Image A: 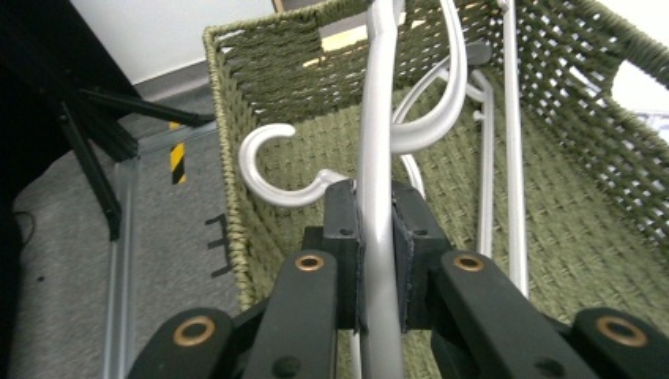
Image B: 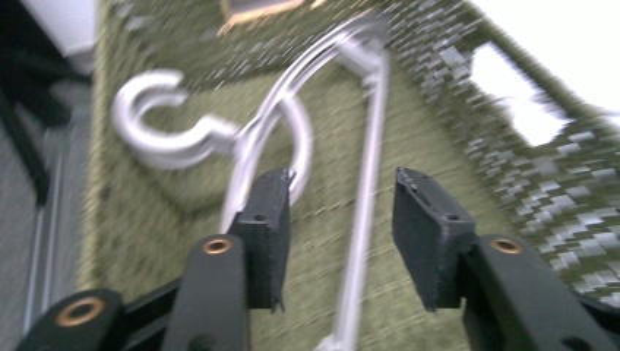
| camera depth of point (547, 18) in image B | 391 mm |
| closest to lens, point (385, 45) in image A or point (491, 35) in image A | Point (385, 45) in image A |
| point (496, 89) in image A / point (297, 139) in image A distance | 202 mm |
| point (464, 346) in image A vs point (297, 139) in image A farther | Point (297, 139) in image A |
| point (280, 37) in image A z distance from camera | 288 mm |
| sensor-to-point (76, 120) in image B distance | 1154 mm |
